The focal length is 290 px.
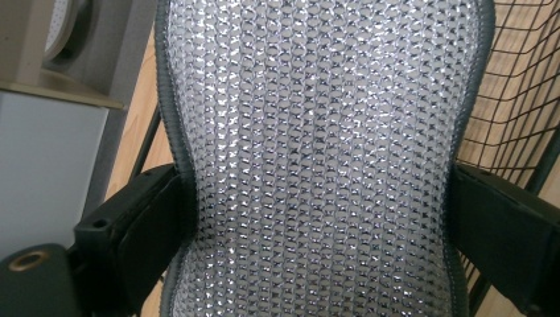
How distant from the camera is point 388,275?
0.082m

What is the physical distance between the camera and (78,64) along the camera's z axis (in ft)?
4.139

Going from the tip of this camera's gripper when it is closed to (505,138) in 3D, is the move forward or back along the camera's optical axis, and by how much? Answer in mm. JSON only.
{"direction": "forward", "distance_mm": 48}

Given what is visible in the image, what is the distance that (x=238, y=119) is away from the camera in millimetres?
76

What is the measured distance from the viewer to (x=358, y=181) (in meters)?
0.079

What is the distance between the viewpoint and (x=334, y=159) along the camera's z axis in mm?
78

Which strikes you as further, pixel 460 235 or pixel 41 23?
pixel 41 23

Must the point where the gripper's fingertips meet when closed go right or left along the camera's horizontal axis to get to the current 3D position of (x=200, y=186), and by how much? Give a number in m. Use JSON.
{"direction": "left", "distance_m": 0.032}

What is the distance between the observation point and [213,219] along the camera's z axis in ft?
0.266

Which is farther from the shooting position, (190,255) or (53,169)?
(53,169)

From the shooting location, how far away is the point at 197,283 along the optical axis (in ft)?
0.272

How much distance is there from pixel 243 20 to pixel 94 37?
1460 millimetres

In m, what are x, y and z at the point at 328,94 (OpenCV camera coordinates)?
(0.013, -0.017, 0.076)

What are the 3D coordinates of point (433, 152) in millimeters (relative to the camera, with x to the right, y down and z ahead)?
(42, -2, 78)

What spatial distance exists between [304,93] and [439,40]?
0.038m

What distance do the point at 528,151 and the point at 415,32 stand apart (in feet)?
0.442

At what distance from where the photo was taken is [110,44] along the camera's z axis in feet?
3.813

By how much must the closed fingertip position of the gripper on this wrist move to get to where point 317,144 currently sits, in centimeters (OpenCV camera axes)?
(0.1, -1.1, -3.6)

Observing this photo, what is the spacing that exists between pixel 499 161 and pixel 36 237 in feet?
4.585

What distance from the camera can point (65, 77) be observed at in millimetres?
1251

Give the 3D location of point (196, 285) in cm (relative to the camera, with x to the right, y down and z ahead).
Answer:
(-2.4, 3.7, 8.3)

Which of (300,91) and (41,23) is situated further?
(41,23)

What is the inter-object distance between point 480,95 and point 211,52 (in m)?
0.163

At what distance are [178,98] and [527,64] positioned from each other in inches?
7.31

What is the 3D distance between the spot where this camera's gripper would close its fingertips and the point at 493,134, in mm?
126

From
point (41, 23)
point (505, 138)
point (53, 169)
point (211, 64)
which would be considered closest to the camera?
point (211, 64)

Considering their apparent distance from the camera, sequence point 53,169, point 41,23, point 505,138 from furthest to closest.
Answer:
point 53,169
point 41,23
point 505,138
